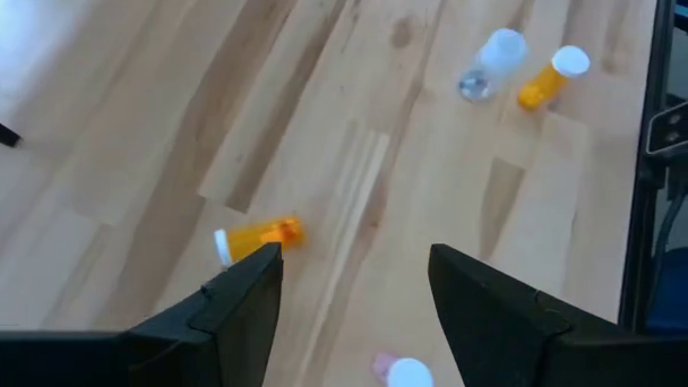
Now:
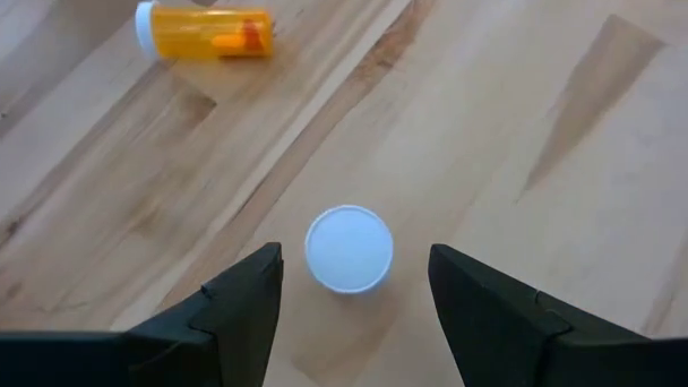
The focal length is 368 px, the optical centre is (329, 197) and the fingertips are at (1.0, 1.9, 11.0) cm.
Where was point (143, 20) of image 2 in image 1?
[221, 243]
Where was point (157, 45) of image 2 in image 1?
[231, 254]
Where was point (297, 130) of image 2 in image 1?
[333, 287]
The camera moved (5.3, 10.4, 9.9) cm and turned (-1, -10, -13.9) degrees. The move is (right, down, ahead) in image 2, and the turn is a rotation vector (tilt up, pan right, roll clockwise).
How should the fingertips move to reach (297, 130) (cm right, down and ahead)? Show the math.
Match in image 1: (333, 287)
Lens distortion: small
Corrected for the turn = (333, 287) rotated by (1, 10, 13.9) degrees = (376, 287)
Parallax in y = 287 − 130 = 157 px
Pixels from centre = 287 − 197 = 90 px
Depth = (focal length × move down − pixels from centre × move ahead) ÷ parallax = (368 × 10.4 − 90 × 9.9) ÷ 157 = (3827.2 − 891) ÷ 157 = 2936.2 ÷ 157 = 18.7 cm
Right of the camera = (x − centre x) × depth ÷ focal length = (297 − 329) × 18.7 ÷ 368 = -1.6 cm
Down from the camera = (y − centre y) × depth ÷ focal length = (130 − 197) × 18.7 ÷ 368 = -3.4 cm
From the fingertips = (right, down, depth) − fingertips = (-1.6, -3.4, 18.7) − (1.0, 1.9, 11.0) = (-2.6, -5.3, 7.7) cm
Between the fingers? no
